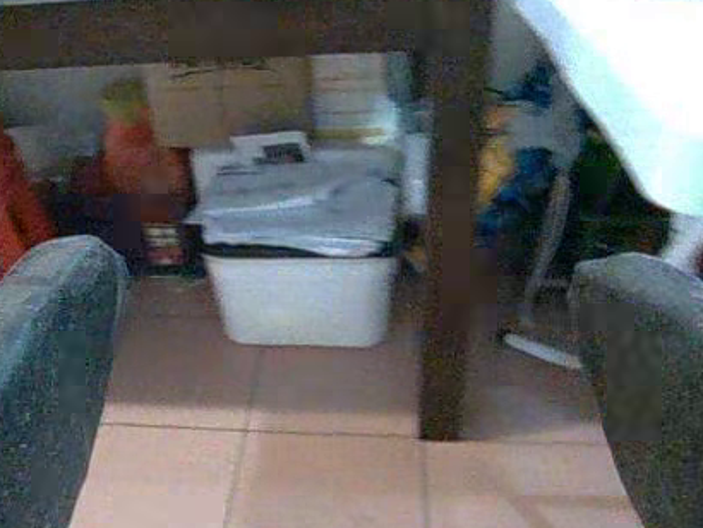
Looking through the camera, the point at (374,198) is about 1148 millimeters away.
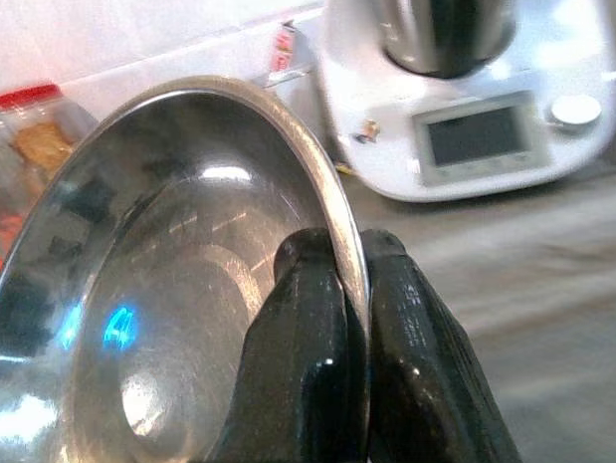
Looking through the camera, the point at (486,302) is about 265 millimeters away.
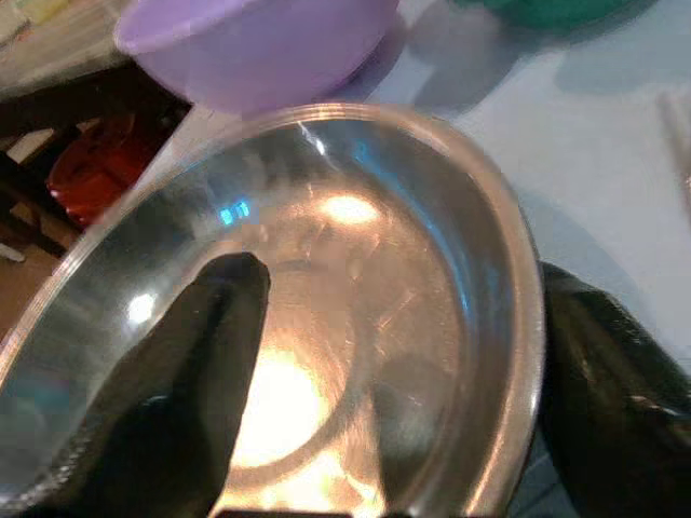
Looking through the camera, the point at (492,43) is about 182 millimeters away.
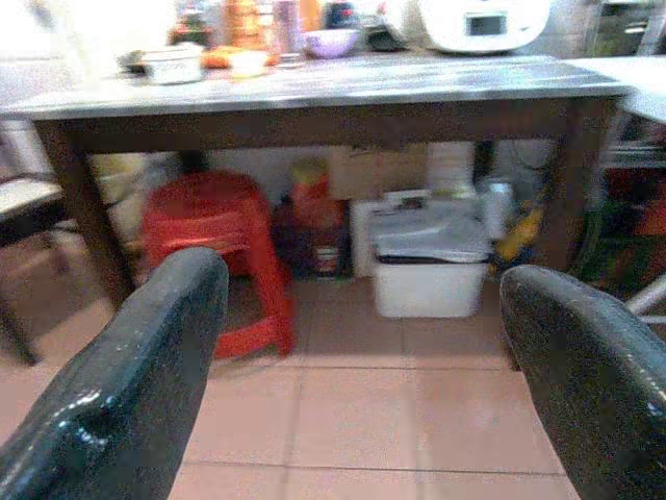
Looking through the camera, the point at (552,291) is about 84 millimeters away.
